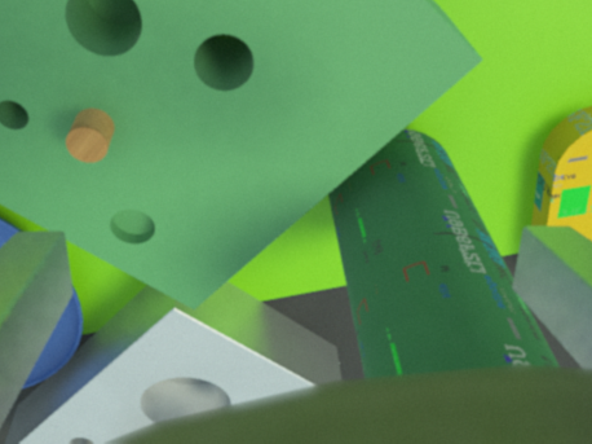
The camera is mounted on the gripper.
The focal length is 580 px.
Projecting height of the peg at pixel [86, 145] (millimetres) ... 12
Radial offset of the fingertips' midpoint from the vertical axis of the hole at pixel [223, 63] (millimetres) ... 17
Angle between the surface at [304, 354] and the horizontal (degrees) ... 90
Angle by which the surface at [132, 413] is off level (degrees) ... 0
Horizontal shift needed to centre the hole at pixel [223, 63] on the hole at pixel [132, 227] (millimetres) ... 72
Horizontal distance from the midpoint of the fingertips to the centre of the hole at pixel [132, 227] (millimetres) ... 76
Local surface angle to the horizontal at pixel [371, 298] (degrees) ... 90
